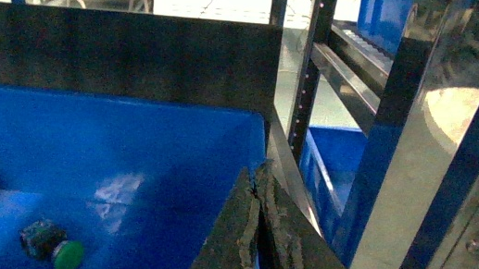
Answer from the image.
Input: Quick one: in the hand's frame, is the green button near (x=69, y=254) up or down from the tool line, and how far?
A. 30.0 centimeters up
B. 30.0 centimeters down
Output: B.
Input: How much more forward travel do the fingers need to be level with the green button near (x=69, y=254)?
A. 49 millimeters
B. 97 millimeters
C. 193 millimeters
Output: C.
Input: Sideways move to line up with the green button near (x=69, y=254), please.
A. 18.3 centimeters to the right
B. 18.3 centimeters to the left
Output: B.
